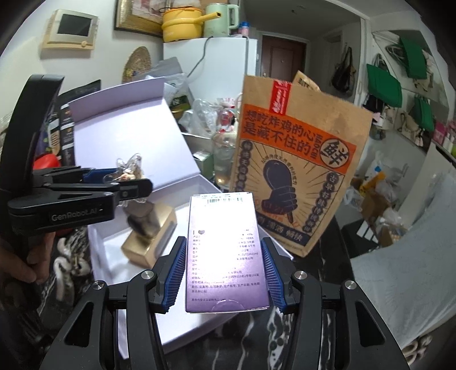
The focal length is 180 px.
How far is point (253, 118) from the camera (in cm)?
19.2
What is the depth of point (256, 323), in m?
0.174
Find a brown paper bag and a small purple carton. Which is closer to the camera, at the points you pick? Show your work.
Brown paper bag: at (302, 171), depth: about 19.2 cm
Small purple carton: at (225, 250), depth: about 10.8 cm
Depths: 10.8 < 19.2
Closer: small purple carton
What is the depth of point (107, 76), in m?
0.475
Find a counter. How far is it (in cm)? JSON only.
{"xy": [322, 267], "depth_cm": 23.5}
